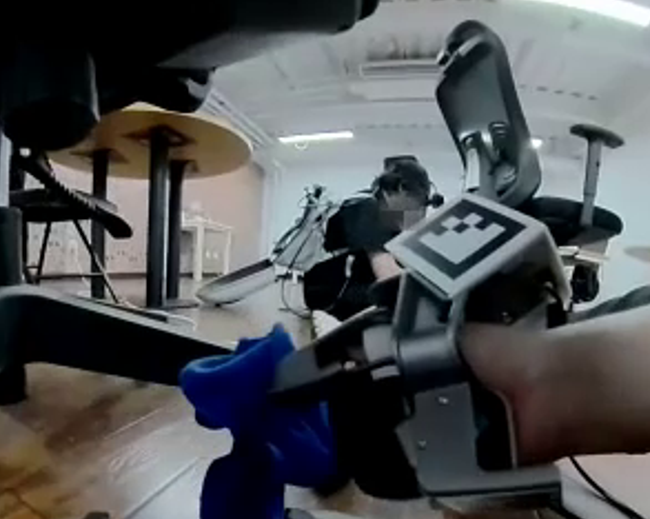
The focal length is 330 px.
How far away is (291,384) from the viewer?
0.659ft

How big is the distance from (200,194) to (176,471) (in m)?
4.589

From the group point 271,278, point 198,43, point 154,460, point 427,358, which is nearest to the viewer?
point 427,358

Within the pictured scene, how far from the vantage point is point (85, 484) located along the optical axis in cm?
18.3

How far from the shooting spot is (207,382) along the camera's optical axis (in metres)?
0.201

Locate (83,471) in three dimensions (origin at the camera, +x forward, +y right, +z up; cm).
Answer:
(19.9, -20.3, -18.3)

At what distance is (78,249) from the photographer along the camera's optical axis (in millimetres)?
2568

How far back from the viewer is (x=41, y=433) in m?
0.232

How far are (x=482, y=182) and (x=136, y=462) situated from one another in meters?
1.375

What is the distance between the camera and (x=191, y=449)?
284 millimetres

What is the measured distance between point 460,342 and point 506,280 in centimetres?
4.4

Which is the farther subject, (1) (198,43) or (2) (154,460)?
(1) (198,43)

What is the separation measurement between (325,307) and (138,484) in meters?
1.359

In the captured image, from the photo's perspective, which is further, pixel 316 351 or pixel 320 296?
pixel 320 296

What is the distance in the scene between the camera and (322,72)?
4.530 metres

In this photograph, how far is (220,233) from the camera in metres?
4.553

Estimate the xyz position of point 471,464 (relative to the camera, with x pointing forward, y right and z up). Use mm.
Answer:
(127, 66, -79)

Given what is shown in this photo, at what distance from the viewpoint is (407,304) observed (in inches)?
6.98

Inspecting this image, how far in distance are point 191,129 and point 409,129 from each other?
5246mm

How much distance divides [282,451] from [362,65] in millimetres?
4959

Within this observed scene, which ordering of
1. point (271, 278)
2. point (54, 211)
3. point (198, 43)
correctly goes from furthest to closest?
point (271, 278)
point (54, 211)
point (198, 43)

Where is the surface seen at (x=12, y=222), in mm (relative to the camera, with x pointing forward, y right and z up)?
(224, -274, 53)
